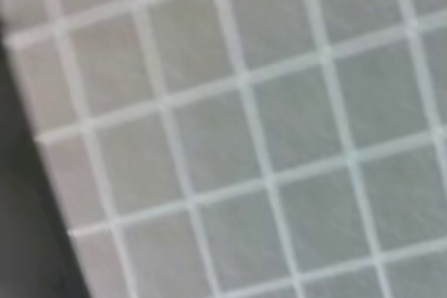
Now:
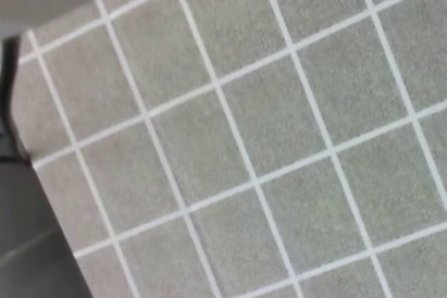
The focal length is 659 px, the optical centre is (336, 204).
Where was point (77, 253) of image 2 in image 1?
[43, 137]
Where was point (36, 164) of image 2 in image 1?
[8, 39]
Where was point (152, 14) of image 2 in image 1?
out of view
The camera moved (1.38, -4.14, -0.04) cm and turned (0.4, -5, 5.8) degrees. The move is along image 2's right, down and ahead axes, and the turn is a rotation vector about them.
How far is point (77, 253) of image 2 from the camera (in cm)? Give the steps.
Same point in image 1: (43, 137)
Lens distortion: small
Without the rotation = (43, 137) rotated by (-0.4, 5, -5.8) degrees = (105, 170)
Disparity in y = 170 - 253 = -83 px
Pixels from centre = 170 - 204 = -34 px
Depth = (focal length * move down - pixels from centre * move ahead) / disparity = (659 * (-4.14) - (-34) * (-0.04)) / (-83) = (-2728.26 - 1.36) / (-83) = -2729.62 / (-83) = 32.9 cm
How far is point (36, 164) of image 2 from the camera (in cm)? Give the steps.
Same point in image 1: (8, 39)
Lens distortion: small
Without the rotation = (8, 39) rotated by (-0.4, 5, -5.8) degrees = (63, 80)
Disparity in y = 80 - 164 = -84 px
Pixels from centre = 80 - 204 = -124 px
Depth = (focal length * move down - pixels from centre * move ahead) / disparity = (659 * (-4.14) - (-124) * (-0.04)) / (-84) = (-2728.26 - 4.96) / (-84) = -2733.22 / (-84) = 32.5 cm
